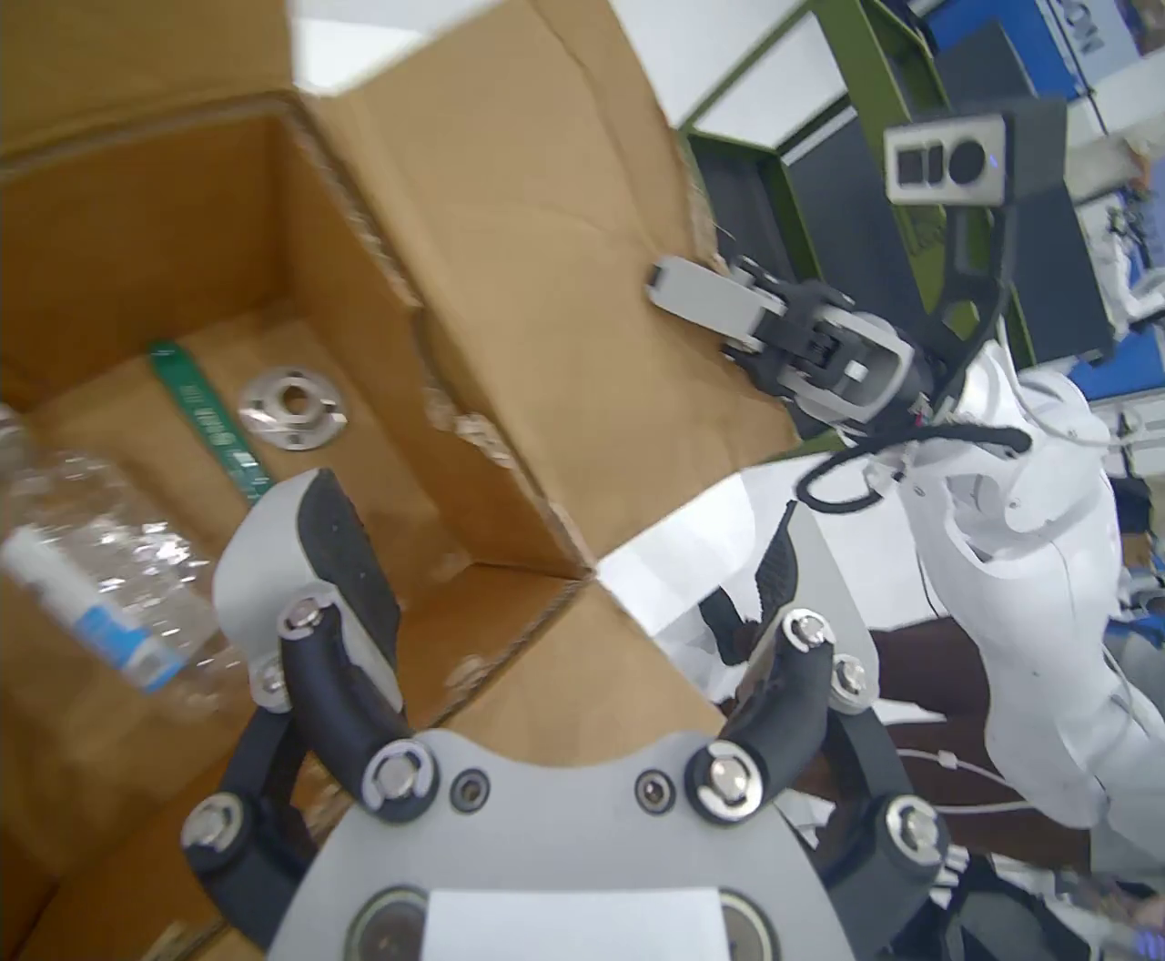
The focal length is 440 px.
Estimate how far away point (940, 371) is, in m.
0.21
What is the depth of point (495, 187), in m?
0.19
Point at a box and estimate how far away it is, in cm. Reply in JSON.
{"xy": [137, 227], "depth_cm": 17.2}
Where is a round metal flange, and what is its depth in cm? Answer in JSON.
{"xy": [293, 409], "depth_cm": 28.2}
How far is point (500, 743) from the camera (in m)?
0.16
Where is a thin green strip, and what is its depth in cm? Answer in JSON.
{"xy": [214, 414], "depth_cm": 25.7}
